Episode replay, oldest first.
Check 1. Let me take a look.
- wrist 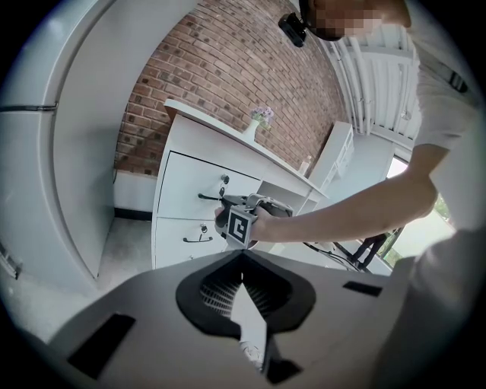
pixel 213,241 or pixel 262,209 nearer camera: Pixel 262,209
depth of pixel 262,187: 106.7 cm
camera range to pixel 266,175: 42.2 cm
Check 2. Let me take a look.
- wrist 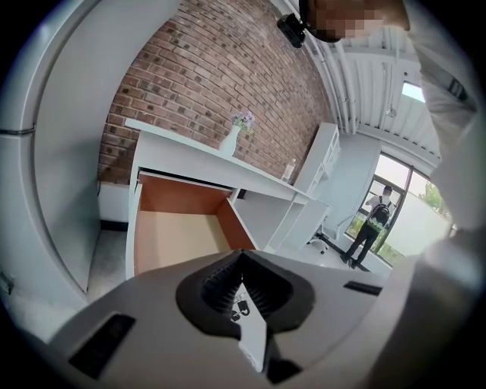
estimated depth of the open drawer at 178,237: 29.9 cm
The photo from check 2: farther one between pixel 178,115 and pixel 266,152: Pixel 266,152
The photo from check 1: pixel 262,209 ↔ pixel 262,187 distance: 86.2 cm
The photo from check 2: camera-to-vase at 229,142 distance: 68.4 cm
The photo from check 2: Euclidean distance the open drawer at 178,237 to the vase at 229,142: 60.0 cm
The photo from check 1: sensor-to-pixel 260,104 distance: 77.0 cm
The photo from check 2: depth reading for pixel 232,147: 70.7 cm
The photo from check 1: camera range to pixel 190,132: 21.9 cm
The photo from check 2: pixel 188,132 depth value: 65.6 cm
